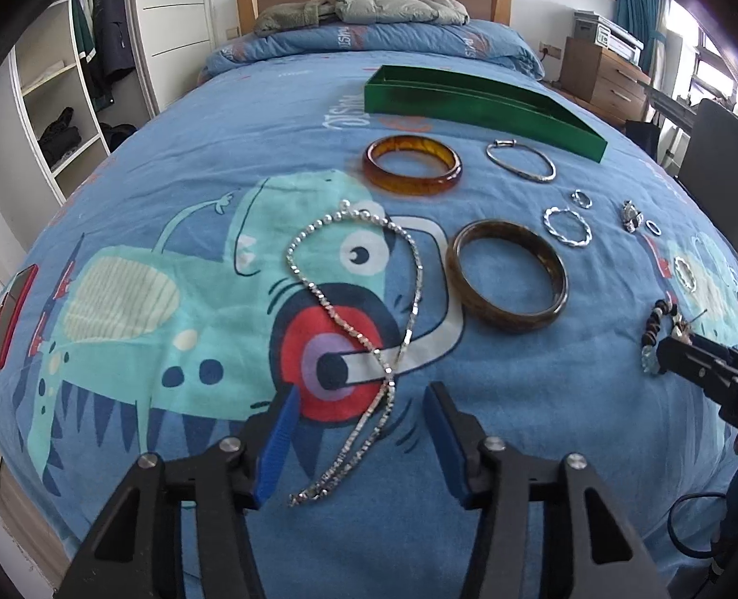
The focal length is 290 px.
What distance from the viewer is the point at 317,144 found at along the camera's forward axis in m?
0.233

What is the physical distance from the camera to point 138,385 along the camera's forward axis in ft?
0.381

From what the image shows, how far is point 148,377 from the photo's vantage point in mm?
119

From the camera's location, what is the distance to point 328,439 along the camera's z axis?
10.6cm

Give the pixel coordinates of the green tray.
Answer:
[472, 111]

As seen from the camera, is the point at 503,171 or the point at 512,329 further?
the point at 503,171

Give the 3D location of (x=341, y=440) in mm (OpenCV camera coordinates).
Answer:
(-11, 56, 106)

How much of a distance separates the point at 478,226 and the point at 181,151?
13.44 inches

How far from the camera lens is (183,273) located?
0.158 metres

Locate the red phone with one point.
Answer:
[7, 319]

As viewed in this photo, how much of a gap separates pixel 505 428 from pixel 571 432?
0.036m

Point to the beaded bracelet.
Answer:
[656, 324]

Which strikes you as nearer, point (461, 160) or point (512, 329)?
point (512, 329)

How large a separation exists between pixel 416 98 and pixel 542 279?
0.770ft

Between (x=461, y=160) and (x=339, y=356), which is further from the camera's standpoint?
(x=461, y=160)

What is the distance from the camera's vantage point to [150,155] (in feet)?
0.967

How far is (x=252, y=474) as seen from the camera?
0.065 meters

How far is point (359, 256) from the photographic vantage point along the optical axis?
6.28 inches

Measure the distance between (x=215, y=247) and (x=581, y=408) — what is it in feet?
0.742

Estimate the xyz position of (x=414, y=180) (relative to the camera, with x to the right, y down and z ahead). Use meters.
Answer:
(0.031, -0.081, 0.187)
